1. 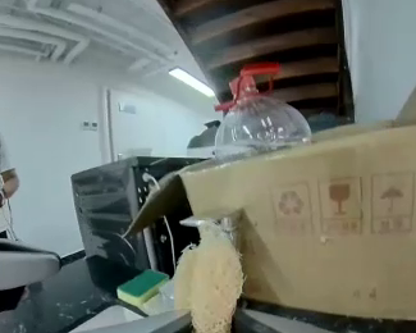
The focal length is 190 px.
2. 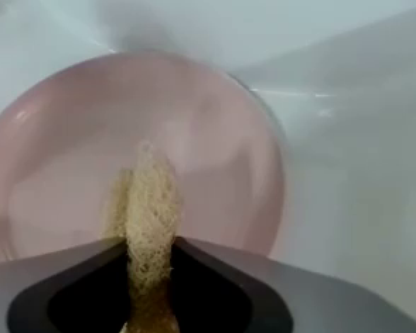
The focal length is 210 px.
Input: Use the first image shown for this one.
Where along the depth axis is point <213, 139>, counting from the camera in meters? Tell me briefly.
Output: About 1.31 metres from the camera.
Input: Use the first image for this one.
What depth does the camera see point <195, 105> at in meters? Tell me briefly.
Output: Approximately 3.98 metres.
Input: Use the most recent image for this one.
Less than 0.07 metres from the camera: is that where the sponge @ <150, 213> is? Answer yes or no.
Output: No.
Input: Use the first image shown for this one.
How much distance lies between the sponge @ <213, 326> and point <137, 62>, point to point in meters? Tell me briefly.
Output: About 3.08 metres.
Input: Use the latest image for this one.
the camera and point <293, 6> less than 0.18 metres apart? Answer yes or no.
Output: Yes.
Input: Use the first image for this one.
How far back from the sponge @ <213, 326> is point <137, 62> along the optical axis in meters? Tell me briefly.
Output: 2.49 metres more distance.
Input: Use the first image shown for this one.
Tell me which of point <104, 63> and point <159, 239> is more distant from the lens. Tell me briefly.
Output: Point <104, 63> is deeper.
